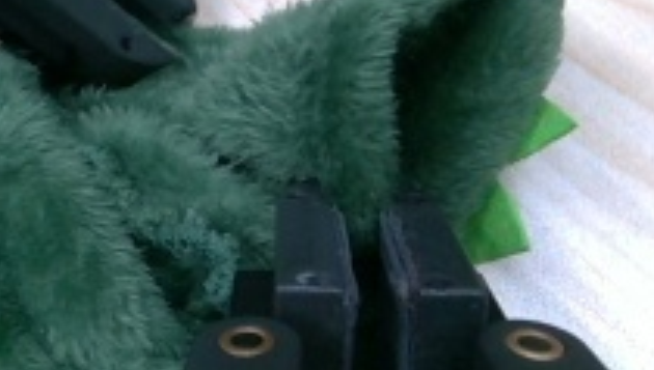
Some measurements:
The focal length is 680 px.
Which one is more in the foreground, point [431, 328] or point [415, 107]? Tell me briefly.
Between point [431, 328] and point [415, 107], the one more in the foreground is point [431, 328].
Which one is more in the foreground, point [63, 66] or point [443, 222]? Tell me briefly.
Between point [63, 66] and point [443, 222], the one more in the foreground is point [443, 222].
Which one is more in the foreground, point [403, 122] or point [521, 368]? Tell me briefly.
Between point [403, 122] and point [521, 368], the one more in the foreground is point [521, 368].
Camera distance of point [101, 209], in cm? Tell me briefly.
The estimated depth of point [101, 209] from the camera is 10.8 cm.
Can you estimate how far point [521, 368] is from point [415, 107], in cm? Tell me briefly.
The segment joining point [415, 107] and point [521, 368] has a length of 5.2 cm.
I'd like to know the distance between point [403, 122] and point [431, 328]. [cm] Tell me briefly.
As the crow flies, point [403, 122] to point [431, 328] is 4.6 cm.
